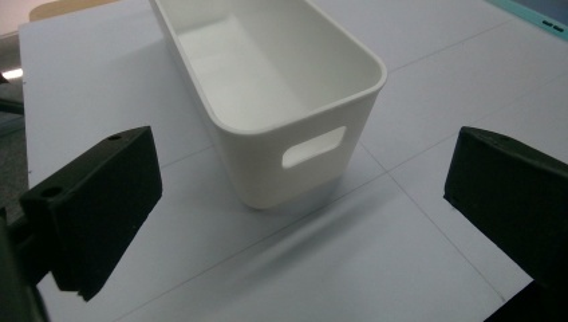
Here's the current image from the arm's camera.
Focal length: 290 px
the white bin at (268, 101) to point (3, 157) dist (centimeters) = 130
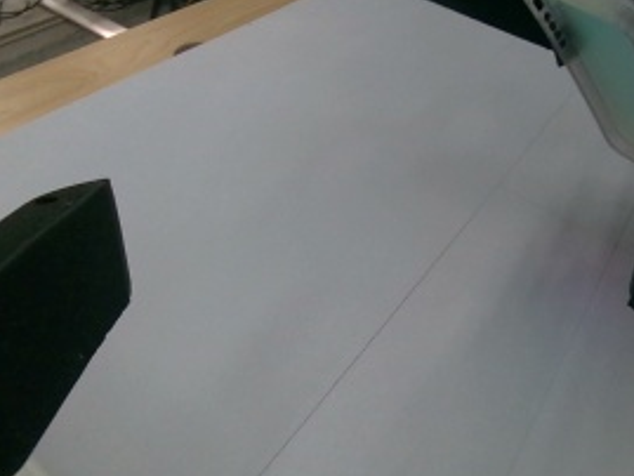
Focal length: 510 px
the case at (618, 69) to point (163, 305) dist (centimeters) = 26
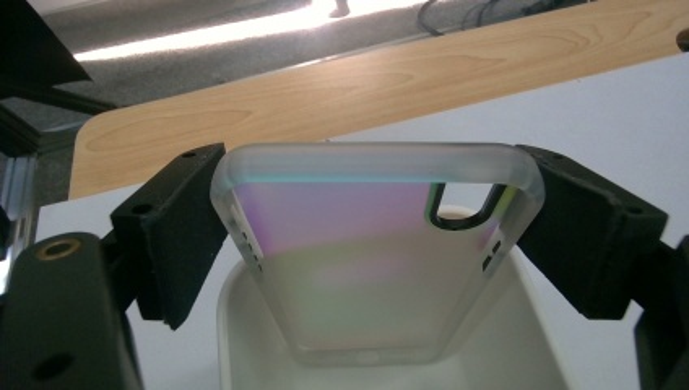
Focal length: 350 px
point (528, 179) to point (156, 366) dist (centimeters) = 20
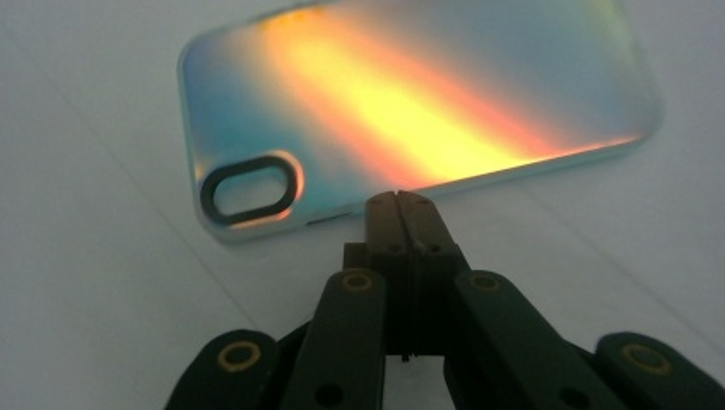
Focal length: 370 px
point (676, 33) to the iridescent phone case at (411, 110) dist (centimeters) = 9
